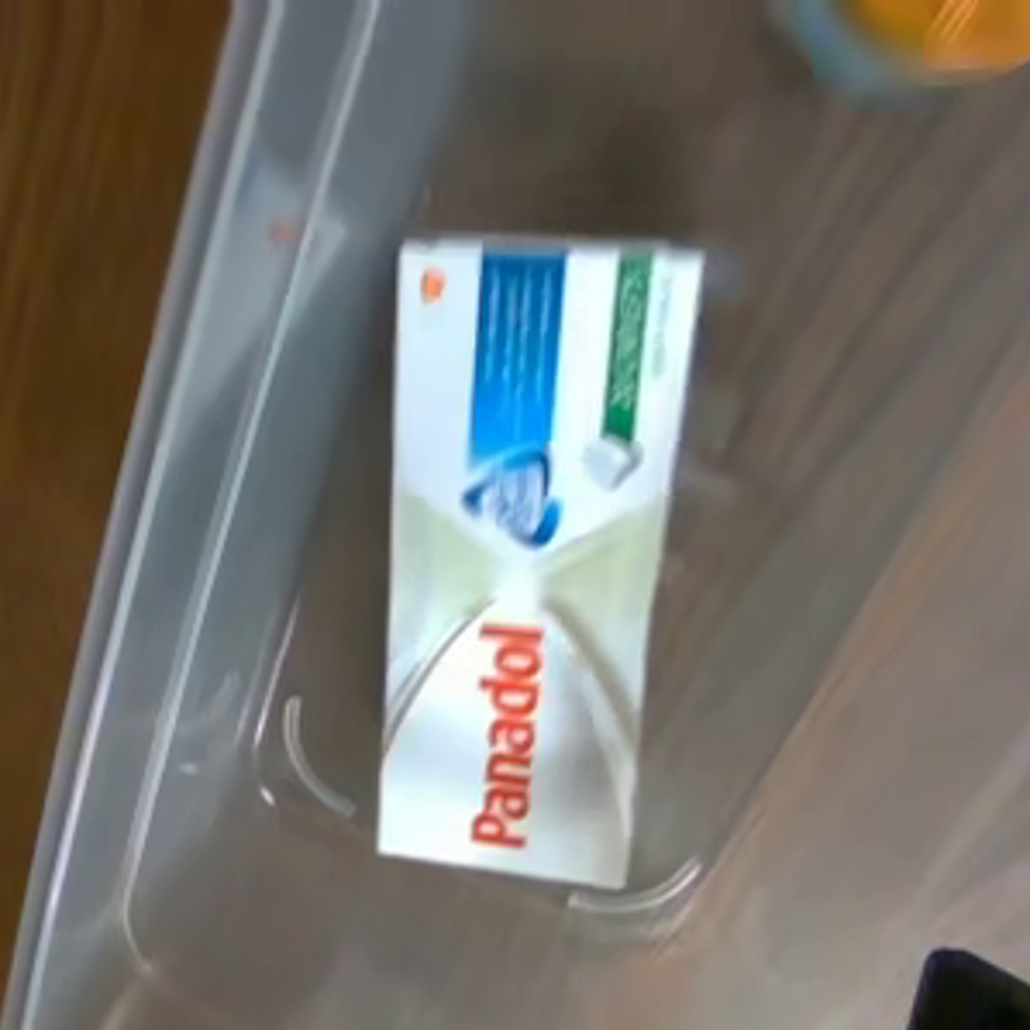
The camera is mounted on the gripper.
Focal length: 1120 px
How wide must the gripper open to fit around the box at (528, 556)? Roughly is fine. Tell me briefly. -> roughly 5 cm
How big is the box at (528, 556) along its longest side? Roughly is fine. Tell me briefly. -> About 12 cm.
